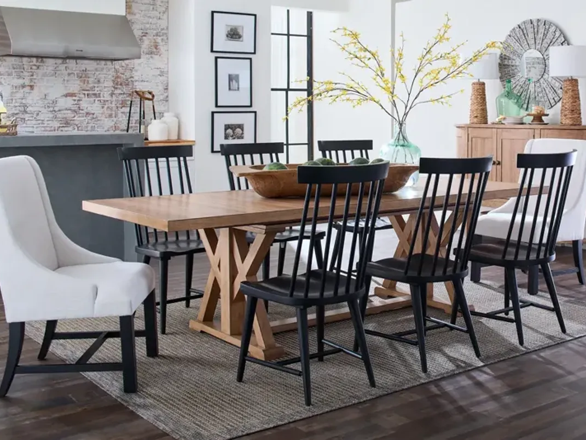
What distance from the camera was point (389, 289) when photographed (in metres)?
5.03

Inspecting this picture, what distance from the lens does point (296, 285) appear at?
339cm

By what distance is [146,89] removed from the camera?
831cm

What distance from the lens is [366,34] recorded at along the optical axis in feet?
29.8

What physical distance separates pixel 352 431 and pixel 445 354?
1.06 metres

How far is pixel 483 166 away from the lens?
358 centimetres

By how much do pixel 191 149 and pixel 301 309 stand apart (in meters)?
1.74

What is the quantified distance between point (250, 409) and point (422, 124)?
18.0 ft

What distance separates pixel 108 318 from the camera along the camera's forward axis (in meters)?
4.56

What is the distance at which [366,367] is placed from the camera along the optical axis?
3.39m

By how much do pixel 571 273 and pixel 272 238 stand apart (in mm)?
2522

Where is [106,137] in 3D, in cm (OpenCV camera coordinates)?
(-124, -54, 557)

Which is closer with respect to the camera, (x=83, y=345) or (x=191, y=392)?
(x=191, y=392)

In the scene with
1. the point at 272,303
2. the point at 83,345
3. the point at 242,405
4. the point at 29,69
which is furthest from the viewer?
the point at 29,69

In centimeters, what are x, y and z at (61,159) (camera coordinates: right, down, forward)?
(-155, -40, 563)

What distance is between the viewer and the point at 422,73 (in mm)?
8434

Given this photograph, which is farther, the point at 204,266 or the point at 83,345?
the point at 204,266

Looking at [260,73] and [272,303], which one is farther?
[260,73]

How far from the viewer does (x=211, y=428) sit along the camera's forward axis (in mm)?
2970

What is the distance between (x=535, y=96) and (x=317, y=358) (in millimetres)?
4095

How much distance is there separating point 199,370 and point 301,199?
3.05ft

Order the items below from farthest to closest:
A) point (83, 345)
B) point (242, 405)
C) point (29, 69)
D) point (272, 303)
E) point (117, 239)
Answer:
1. point (29, 69)
2. point (117, 239)
3. point (272, 303)
4. point (83, 345)
5. point (242, 405)

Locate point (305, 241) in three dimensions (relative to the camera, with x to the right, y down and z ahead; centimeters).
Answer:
(10, 19, 712)
